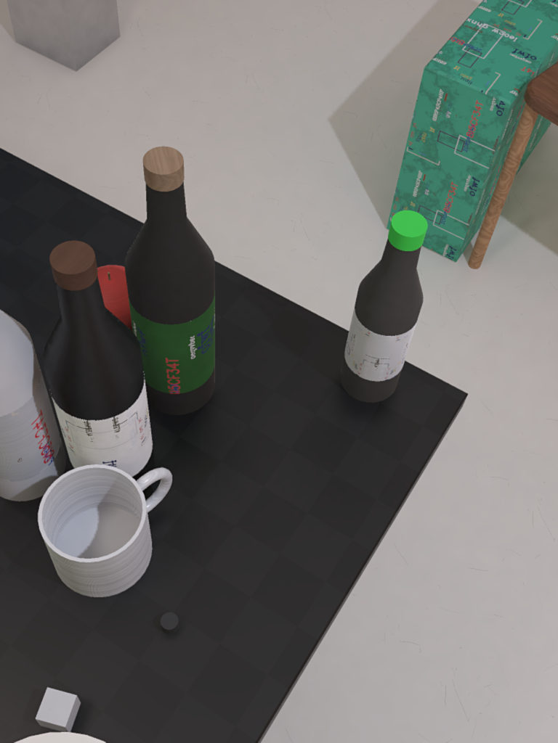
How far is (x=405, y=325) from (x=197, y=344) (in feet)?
0.615

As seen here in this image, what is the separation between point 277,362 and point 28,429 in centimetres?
28.7

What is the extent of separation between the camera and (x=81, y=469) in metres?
0.744

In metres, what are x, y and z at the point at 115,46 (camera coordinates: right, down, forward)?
(-0.421, -0.835, 2.251)

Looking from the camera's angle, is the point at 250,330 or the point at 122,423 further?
the point at 250,330

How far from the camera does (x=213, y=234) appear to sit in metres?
1.910

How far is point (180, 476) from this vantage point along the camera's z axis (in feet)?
2.743

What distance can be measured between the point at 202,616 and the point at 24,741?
0.171m

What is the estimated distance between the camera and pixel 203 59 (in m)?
2.243

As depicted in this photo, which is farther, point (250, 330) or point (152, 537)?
point (250, 330)

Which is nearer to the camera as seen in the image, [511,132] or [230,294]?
[230,294]

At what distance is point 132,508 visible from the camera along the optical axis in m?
0.793

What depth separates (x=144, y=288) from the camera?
71.9 cm

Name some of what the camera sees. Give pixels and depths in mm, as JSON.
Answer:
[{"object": "block", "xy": [58, 710], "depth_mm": 688}]

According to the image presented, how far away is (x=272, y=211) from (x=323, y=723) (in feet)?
3.576

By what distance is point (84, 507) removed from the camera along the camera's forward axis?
31.49 inches

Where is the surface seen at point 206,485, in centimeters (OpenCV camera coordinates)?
(-6.9, 10.8, 83.3)

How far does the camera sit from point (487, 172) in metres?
1.691
